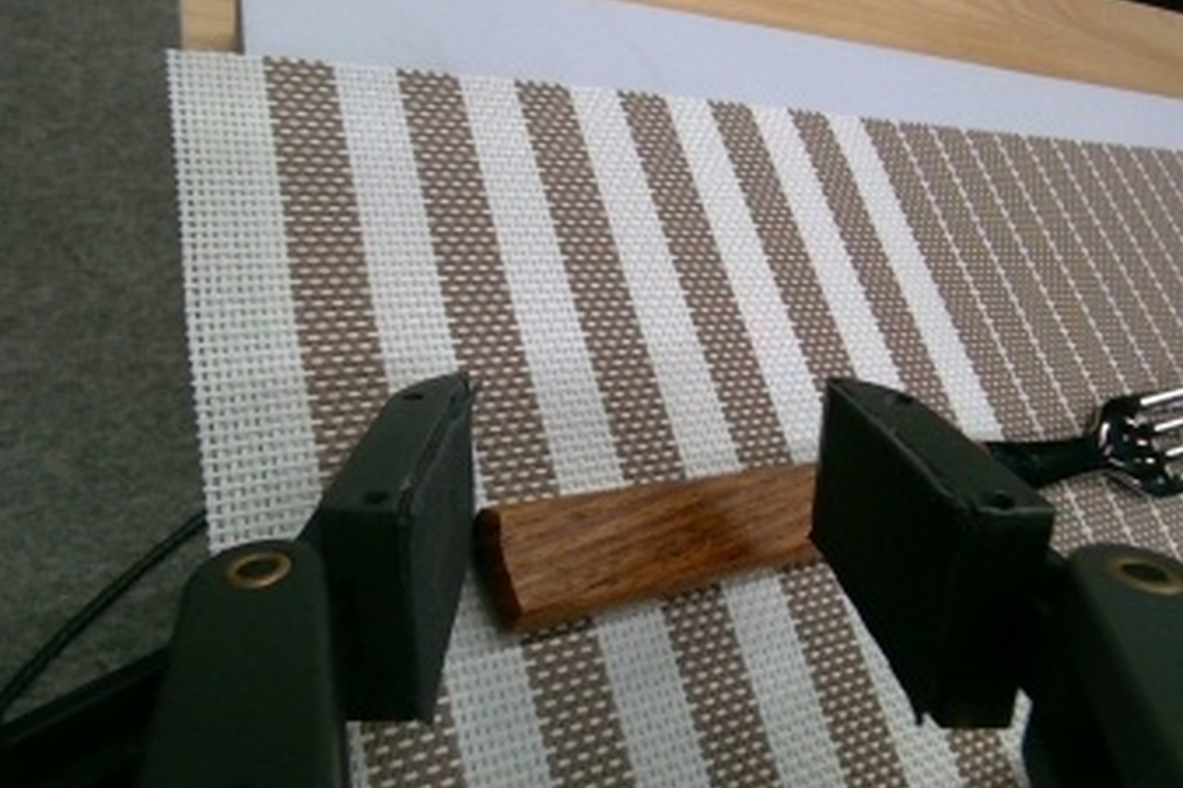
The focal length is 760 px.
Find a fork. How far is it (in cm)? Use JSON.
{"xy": [1128, 446], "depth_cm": 16.8}
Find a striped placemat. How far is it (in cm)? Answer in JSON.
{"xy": [666, 257], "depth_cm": 14.4}
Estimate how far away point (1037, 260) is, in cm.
19.1
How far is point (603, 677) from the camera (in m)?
0.11
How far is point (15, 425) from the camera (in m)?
0.72
